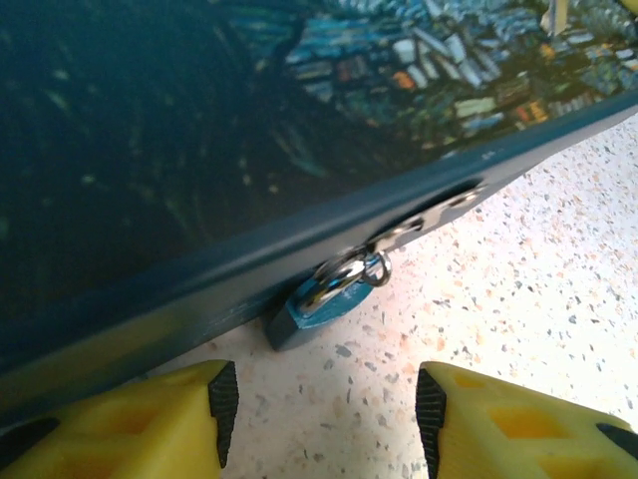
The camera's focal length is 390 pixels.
How far is the padlock at (317, 302) from where the picture was taken in m? Roughly is fine. Number only. -> 0.08
depth of the spot at pixel (405, 387)
(in m) Roughly is fine. Number only. -> 0.11
Of the two, the spot at pixel (147, 87) and the spot at pixel (380, 413), which is closest to the camera? -> spot at pixel (147, 87)
Distance from the spot at pixel (147, 87) to the padlock at (317, 302) in m? Roughly is fine. Number only. -> 0.05
